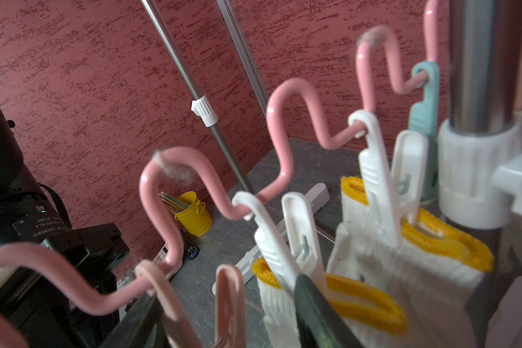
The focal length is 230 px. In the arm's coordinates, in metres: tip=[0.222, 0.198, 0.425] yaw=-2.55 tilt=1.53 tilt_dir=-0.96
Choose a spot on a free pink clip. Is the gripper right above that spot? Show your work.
Free pink clip: pixel (226, 312)
Spot straight below the gripper: (231, 290)
Error right in the picture ~ -0.006 m
Error up in the picture ~ -0.004 m
Picture right, in the arm's axes = (cos(yaw), sin(yaw)) = (cos(-2.55), sin(-2.55)) = (-0.830, -0.558)
Picture up, in the arm's axes = (-sin(yaw), cos(yaw)) = (0.558, -0.830)
Move = error right * picture right + error up * picture up = -0.006 * (-0.830, -0.558) + (-0.004) * (0.558, -0.830) = (0.003, 0.007) m
Goal = tip + move = (0.222, 0.198) + (0.003, 0.007) = (0.225, 0.205) m
Length of the move = sqrt(0.003**2 + 0.007**2) = 0.008 m
Lined up (within 0.02 m)? 0.008 < 0.02, so yes
